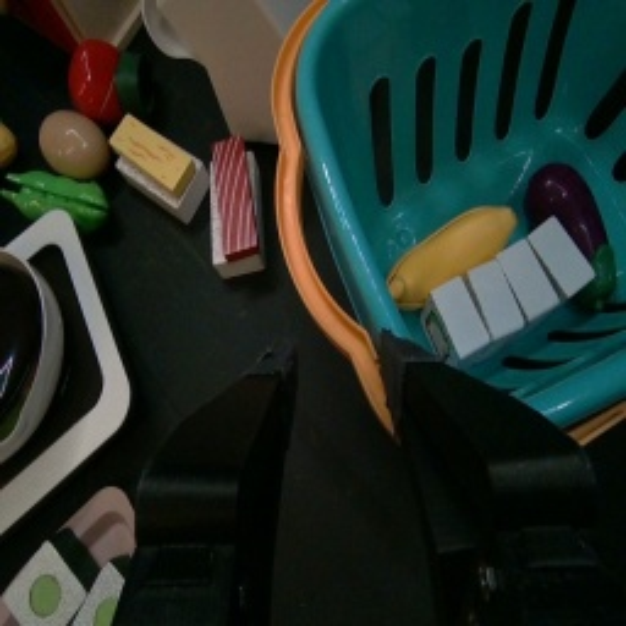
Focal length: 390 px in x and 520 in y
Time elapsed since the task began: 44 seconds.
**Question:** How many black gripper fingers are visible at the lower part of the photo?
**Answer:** Two

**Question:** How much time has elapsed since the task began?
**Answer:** The elapsed time since the task began is 44 seconds.

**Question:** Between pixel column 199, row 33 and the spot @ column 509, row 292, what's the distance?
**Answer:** 9.7 inches

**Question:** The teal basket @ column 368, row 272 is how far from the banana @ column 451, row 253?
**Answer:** 5.0 inches

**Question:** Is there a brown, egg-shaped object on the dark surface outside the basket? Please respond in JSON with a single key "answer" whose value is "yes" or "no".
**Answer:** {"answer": "yes"}

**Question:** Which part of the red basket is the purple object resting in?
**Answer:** The basket is teal, not red.

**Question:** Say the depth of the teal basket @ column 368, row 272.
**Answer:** 6.0 inches

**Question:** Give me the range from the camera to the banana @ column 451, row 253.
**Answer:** 10.1 inches

